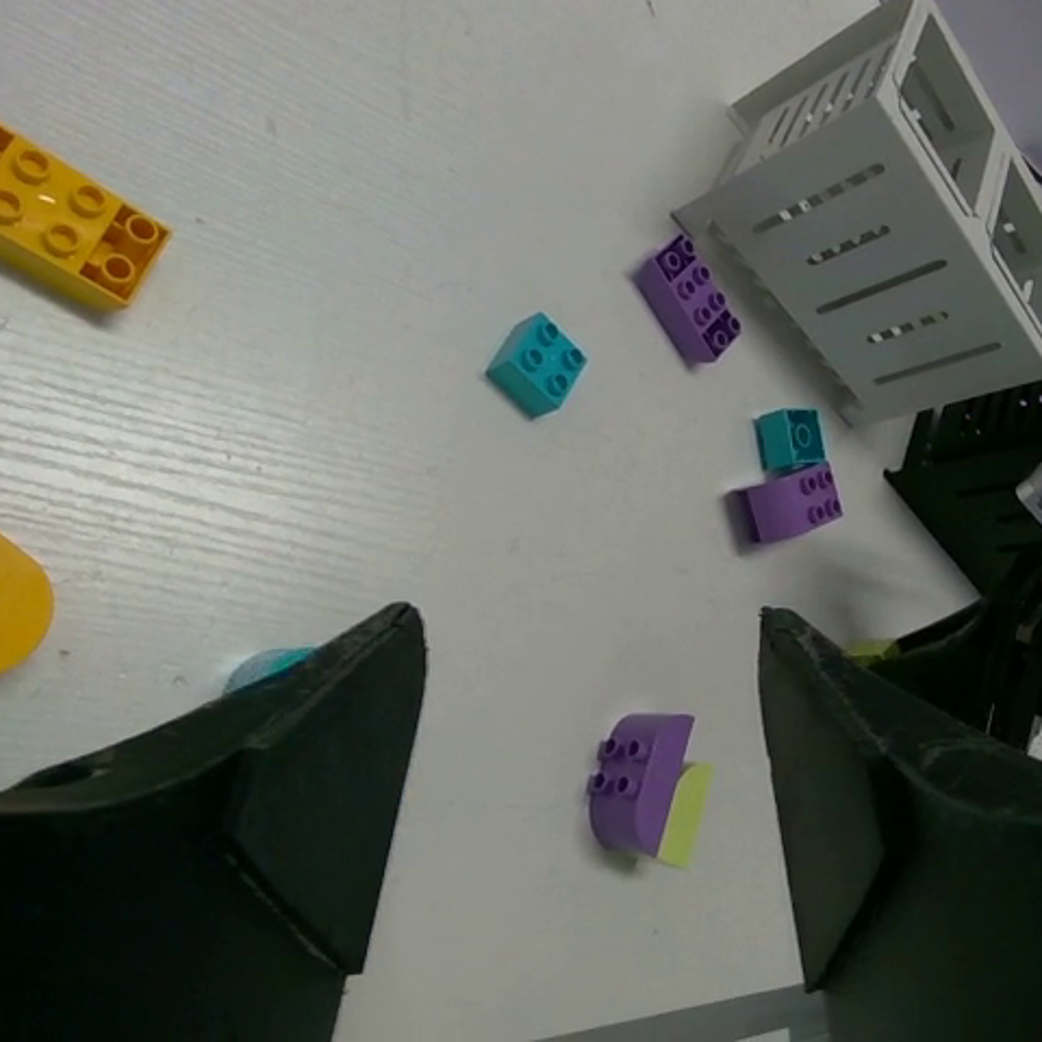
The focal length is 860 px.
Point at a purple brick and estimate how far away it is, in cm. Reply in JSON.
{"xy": [793, 504], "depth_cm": 44.7}
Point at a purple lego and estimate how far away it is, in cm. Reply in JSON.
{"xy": [676, 283], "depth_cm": 43.7}
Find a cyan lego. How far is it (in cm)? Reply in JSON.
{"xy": [537, 367], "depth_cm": 36.6}
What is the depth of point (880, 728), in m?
0.090
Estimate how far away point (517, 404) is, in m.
0.384
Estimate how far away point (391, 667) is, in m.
0.130
